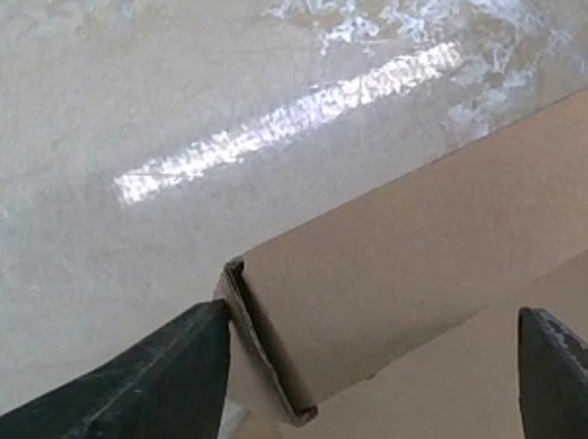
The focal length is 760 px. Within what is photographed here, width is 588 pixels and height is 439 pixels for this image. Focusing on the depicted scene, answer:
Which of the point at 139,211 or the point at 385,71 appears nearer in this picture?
the point at 139,211

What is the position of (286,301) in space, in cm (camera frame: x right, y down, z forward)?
(-0.1, 1.4, 13.8)

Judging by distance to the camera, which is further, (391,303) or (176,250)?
(176,250)

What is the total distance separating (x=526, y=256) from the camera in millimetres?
142

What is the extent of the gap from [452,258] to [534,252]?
0.054 ft

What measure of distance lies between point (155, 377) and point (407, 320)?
0.161ft

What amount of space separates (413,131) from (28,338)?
0.147 metres

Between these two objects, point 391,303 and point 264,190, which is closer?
point 391,303

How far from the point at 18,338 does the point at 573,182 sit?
180 mm

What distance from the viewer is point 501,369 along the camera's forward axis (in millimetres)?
279

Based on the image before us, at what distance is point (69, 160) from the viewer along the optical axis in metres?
0.259

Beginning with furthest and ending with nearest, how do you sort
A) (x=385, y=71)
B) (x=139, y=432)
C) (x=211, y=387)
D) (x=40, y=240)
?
(x=385, y=71) > (x=40, y=240) > (x=211, y=387) > (x=139, y=432)

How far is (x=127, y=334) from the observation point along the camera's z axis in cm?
25.7

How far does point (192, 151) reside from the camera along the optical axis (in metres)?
0.266

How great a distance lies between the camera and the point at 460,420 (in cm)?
27.4

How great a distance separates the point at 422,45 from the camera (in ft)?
0.937

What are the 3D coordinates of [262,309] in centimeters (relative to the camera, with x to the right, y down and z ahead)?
(-0.5, 1.6, 13.8)

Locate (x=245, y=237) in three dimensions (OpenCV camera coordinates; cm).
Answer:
(-1.6, 0.6, 26.7)

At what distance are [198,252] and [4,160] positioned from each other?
2.61 inches

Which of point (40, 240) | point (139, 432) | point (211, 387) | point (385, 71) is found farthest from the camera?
point (385, 71)

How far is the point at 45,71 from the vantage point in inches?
10.22

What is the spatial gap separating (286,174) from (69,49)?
8.2 cm

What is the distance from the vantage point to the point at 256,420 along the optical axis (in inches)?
10.24
